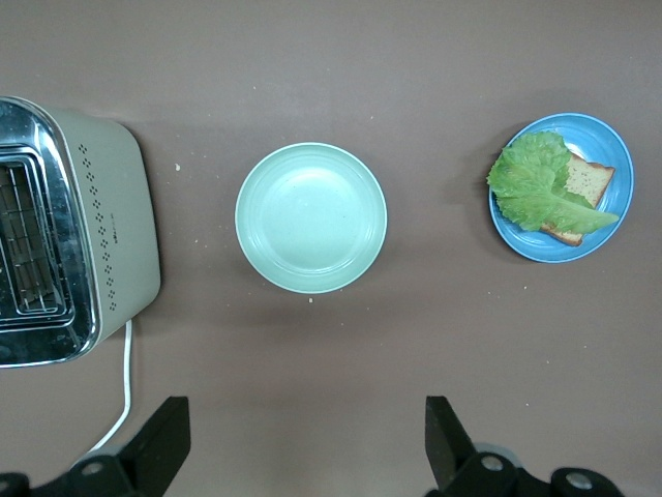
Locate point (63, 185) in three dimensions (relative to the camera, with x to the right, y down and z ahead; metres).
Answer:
(-0.242, -0.060, 0.354)

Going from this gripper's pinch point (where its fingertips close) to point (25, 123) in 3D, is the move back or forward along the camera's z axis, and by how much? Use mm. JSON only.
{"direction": "forward", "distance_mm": 176}

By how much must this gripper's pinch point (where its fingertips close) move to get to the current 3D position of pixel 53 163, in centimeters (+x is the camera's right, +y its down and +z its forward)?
(-23.7, -14.1, 18.5)

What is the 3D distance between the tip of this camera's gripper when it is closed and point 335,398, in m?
0.470

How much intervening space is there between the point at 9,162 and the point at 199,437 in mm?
455

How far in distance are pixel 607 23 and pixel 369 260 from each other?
0.437 metres

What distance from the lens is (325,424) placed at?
615mm

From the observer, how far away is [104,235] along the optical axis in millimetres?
401

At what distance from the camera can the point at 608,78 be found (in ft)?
1.745

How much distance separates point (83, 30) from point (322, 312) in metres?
0.474

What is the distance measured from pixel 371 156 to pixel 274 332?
28.4cm

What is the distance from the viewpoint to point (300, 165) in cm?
52.7

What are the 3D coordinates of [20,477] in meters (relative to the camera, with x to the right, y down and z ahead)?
(-0.078, 0.056, 0.100)

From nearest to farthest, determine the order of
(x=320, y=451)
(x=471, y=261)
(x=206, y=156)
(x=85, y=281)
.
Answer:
(x=85, y=281)
(x=206, y=156)
(x=471, y=261)
(x=320, y=451)

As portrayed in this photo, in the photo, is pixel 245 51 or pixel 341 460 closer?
pixel 245 51

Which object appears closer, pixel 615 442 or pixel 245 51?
pixel 245 51

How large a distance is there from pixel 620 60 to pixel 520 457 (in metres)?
0.601

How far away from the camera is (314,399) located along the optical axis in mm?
606

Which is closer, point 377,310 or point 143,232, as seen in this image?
point 143,232

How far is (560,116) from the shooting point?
51.9 centimetres

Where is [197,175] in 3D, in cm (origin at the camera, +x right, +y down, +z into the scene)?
(-18.3, -10.3, 53.4)

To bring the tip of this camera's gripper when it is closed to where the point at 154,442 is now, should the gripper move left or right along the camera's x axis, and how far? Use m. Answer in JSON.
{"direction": "left", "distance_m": 0.044}

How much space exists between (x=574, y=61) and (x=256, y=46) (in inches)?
16.47

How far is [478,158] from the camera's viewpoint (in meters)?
0.546

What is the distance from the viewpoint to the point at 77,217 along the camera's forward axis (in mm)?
364

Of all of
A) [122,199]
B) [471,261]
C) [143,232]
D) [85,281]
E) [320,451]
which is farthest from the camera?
[320,451]

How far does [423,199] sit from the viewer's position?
21.80 inches
